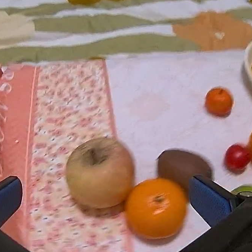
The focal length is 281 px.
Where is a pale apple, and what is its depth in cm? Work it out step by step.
Location: (100, 172)
Edges: (66, 185), (134, 163)
Apparent span = sqrt((134 - 66)^2 + (185 - 163)^2) = 71 px
Real span: about 6.9 cm
Depth = focal length * real span / apparent span = 281 * 6.9 / 71 = 27.3 cm
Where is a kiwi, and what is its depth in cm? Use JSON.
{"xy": [184, 166], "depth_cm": 28.1}
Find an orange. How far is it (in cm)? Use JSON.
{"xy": [156, 208], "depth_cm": 24.2}
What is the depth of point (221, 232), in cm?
7.3
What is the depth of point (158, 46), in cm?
74.6
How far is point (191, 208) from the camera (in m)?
0.28
